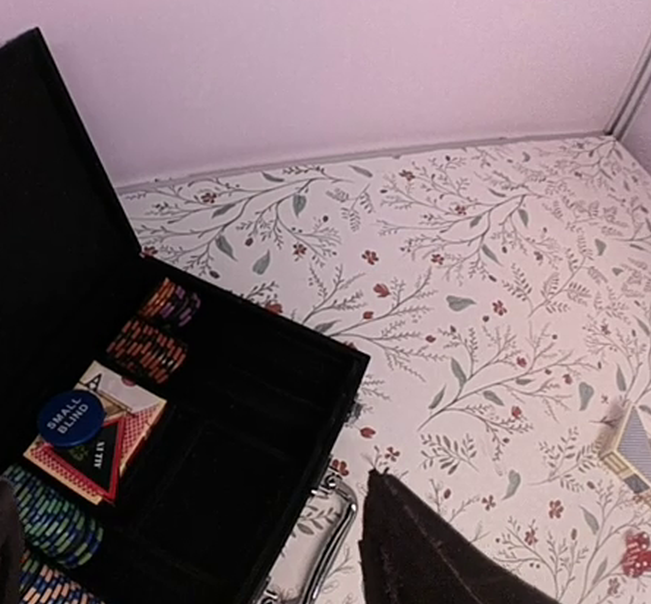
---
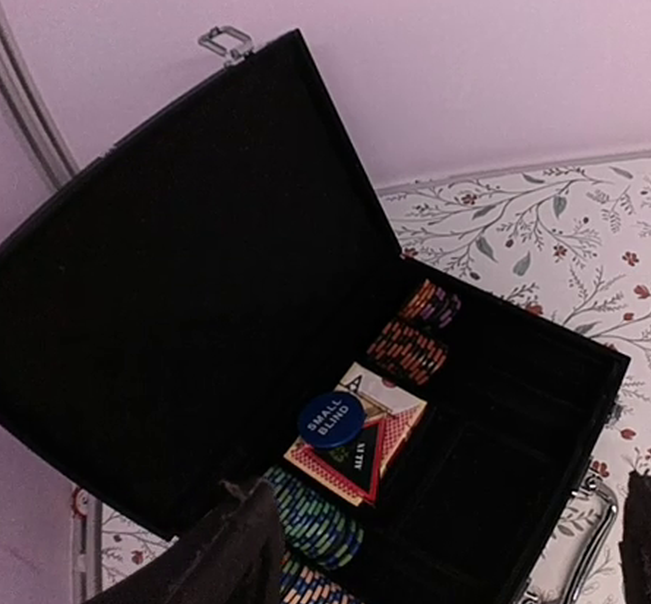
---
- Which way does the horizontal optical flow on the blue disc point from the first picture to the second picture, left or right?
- right
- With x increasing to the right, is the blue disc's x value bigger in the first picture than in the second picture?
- no
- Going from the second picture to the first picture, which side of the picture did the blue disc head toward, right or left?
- left
